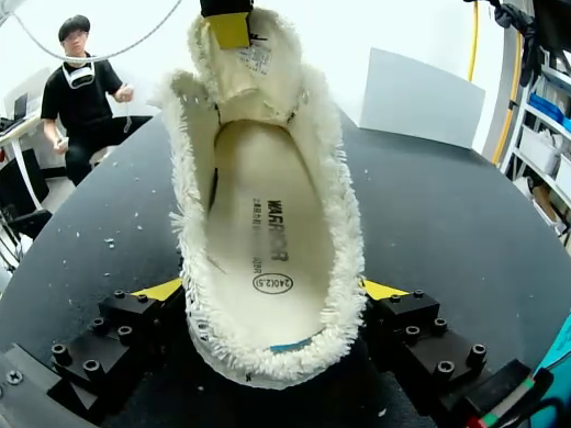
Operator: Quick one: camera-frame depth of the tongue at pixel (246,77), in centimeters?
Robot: The depth is 14.4 cm.
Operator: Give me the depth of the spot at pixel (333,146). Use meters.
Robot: Maybe 0.097 m.
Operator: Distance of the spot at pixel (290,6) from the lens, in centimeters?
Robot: The spot at pixel (290,6) sits about 97.6 cm away.
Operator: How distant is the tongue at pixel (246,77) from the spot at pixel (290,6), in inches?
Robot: It comes to 55.8 in.
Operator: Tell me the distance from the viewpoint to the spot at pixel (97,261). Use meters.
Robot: Maybe 0.117 m.
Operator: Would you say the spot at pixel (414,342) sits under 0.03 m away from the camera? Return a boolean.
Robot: False
